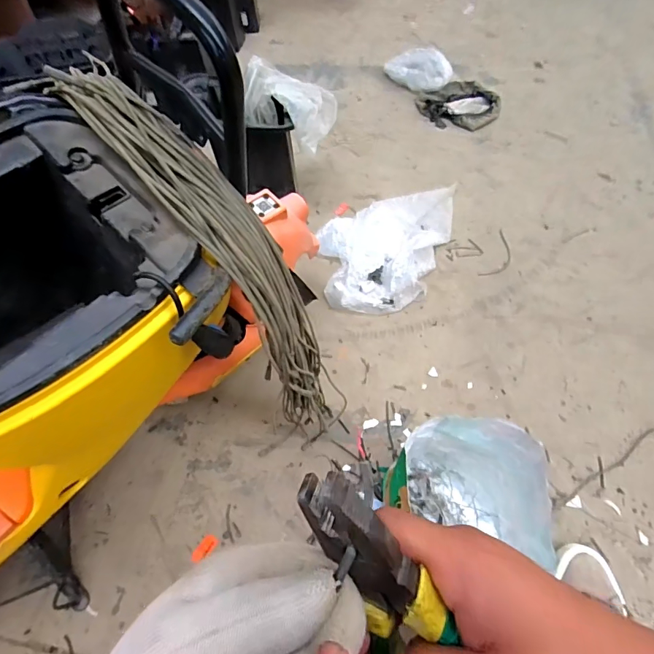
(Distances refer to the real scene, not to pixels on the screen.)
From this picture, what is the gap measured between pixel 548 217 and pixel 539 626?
1.253 meters

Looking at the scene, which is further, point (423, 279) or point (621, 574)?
point (423, 279)

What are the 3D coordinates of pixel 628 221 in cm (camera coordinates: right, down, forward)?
(81.8, -28.6, 116.8)

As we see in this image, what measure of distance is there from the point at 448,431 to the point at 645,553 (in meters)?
0.414

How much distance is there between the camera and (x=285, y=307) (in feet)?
1.683

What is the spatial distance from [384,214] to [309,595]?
116.0 centimetres

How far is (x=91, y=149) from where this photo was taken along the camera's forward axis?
0.449 metres

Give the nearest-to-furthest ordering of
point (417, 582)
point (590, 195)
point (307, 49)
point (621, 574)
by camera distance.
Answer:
point (417, 582) < point (621, 574) < point (590, 195) < point (307, 49)

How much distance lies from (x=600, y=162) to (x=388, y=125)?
2.316 feet

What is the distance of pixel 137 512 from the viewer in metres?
0.830

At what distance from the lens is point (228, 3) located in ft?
6.197

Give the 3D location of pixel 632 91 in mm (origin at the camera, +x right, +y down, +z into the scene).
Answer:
(1068, -823, 1506)

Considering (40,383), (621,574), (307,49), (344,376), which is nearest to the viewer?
(40,383)

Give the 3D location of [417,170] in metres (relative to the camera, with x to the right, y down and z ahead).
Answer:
(0.301, -0.519, 1.428)

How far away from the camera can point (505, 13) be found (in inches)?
80.35

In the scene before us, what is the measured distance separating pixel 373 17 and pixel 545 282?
1.757 m

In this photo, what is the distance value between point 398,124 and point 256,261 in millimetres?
1349

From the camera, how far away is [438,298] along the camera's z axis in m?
1.074

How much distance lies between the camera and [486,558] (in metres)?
0.174

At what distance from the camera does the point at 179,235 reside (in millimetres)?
430

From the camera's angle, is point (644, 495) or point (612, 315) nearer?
point (644, 495)

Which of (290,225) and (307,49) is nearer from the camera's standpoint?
(290,225)

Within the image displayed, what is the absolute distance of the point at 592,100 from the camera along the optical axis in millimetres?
1526
